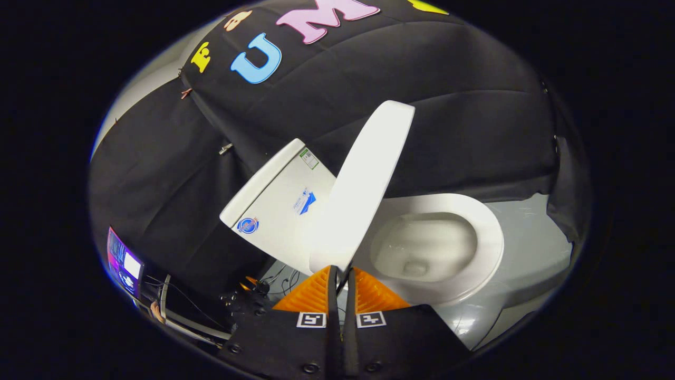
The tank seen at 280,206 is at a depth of 43 cm.
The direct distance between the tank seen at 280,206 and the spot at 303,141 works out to 57 cm.
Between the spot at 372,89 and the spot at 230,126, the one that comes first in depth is the spot at 372,89.
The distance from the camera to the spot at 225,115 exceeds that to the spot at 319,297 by 83 cm.
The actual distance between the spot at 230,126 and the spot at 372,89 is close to 107 cm.
